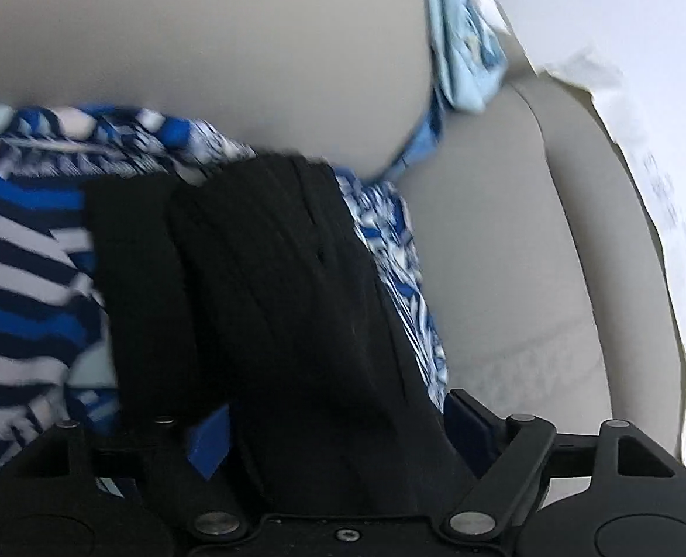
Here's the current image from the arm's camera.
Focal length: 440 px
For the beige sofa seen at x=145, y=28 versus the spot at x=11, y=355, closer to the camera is the spot at x=11, y=355.
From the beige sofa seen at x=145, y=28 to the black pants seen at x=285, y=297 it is 0.114 metres.
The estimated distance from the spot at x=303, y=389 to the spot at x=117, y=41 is 0.139 metres.
